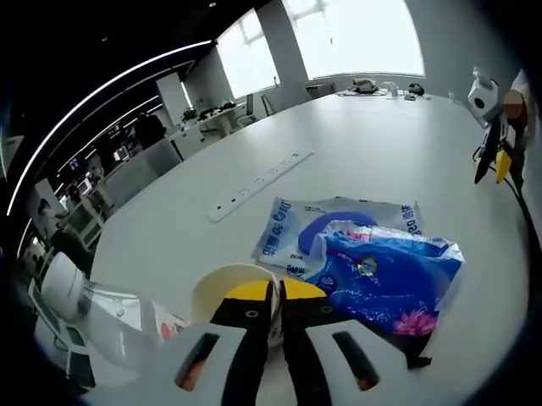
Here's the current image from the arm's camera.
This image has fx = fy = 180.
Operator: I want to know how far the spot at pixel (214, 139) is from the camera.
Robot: It's 405.0 centimetres away.
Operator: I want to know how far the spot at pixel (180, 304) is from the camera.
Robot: It's 19.1 centimetres away.
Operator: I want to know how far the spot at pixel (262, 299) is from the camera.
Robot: It's 8.4 centimetres away.
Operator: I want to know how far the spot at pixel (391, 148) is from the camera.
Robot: It's 35.2 centimetres away.
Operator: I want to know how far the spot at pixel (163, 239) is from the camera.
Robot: It's 31.6 centimetres away.
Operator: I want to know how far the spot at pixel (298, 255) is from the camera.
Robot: It's 20.2 centimetres away.
